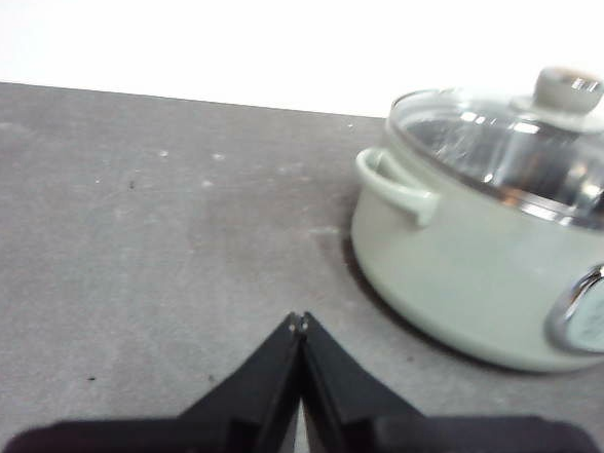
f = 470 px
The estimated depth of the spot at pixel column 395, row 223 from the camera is 0.338 meters.
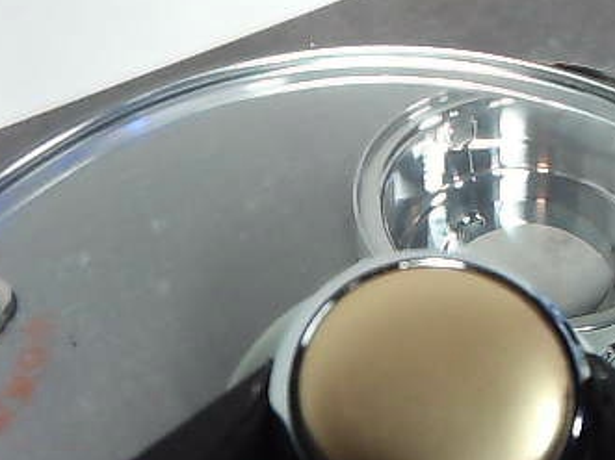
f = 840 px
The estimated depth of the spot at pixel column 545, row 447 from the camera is 0.098 meters.
